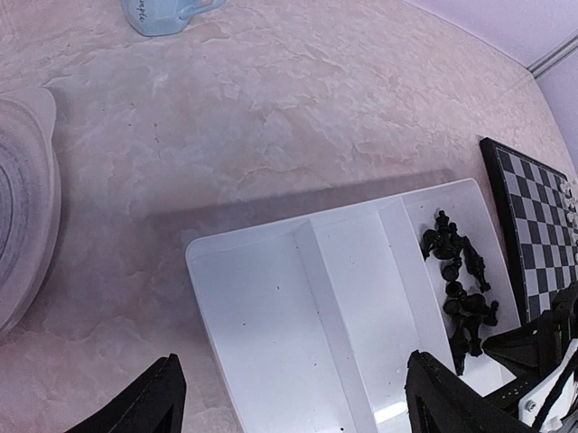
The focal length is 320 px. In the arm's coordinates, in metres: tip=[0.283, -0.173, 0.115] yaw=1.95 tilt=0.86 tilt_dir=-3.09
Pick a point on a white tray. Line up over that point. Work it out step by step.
White tray: pixel (318, 302)
Where the gripper would land: (233, 352)
Offset right in the image ≈ 0.058 m
Offset up in the image ≈ 0.033 m
Image right, in the arm's axes = (cos(yaw), sin(yaw)) = (cos(1.95), sin(1.95)) = (-0.370, 0.929)
Image up, in the arm's axes = (-sin(yaw), cos(yaw)) = (-0.929, -0.370)
Move = offset right * image right + offset up * image up = 0.058 * (-0.370, 0.929) + 0.033 * (-0.929, -0.370) = (-0.052, 0.042) m
Target = tip + move = (0.283, -0.173) + (-0.052, 0.042) = (0.231, -0.131) m
Length of the move = sqrt((-0.052)^2 + 0.042^2) = 0.067 m
Already lined up (within 0.02 m)? 0.067 >= 0.02, so no
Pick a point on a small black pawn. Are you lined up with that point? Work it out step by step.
Small black pawn: pixel (472, 322)
Where the gripper would land: (233, 352)
Offset right in the image ≈ 0.216 m
Offset up in the image ≈ 0.008 m
Image right, in the arm's axes = (cos(yaw), sin(yaw)) = (cos(1.95), sin(1.95)) = (-0.370, 0.929)
Image up, in the arm's axes = (-sin(yaw), cos(yaw)) = (-0.929, -0.370)
Move = offset right * image right + offset up * image up = 0.216 * (-0.370, 0.929) + 0.008 * (-0.929, -0.370) = (-0.087, 0.198) m
Target = tip + move = (0.283, -0.173) + (-0.087, 0.198) = (0.196, 0.025) m
Length of the move = sqrt((-0.087)^2 + 0.198^2) = 0.216 m
Lined up (within 0.02 m)? 0.216 >= 0.02, so no
